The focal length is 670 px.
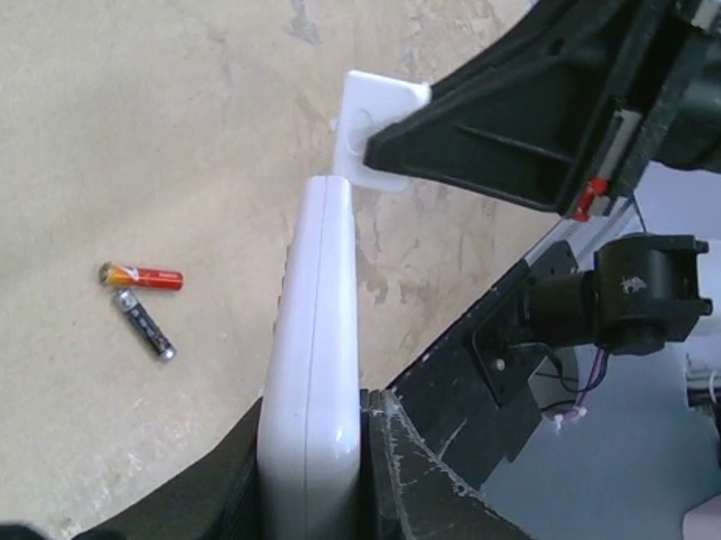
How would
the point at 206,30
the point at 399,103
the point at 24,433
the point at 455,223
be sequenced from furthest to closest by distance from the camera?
the point at 455,223, the point at 206,30, the point at 24,433, the point at 399,103

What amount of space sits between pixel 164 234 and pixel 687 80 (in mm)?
264

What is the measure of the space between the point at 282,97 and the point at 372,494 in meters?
0.389

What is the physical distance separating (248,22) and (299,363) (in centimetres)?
37.3

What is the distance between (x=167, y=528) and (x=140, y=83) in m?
0.344

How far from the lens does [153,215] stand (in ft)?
1.202

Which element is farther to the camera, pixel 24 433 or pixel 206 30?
pixel 206 30

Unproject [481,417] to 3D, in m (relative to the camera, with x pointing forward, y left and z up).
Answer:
(0.527, -0.096, -0.118)

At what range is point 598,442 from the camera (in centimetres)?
64.9

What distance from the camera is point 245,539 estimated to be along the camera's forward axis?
0.235ft

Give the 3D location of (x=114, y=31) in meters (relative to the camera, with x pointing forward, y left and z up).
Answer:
(0.369, 0.135, 0.130)

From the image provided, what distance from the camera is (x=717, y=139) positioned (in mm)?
271

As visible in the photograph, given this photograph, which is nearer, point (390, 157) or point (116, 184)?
point (390, 157)

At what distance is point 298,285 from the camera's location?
140 millimetres

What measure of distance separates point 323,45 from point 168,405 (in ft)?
0.911

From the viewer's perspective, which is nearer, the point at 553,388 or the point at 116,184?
the point at 116,184

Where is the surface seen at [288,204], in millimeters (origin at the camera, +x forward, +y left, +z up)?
(436, 47, 42)

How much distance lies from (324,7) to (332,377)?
43.5 cm

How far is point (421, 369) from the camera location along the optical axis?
0.491m

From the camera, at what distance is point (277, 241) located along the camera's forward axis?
42.3 centimetres

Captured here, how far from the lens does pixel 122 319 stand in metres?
0.343

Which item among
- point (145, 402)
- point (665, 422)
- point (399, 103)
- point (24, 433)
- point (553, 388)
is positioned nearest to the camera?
point (399, 103)

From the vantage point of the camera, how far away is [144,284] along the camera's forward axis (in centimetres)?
34.8
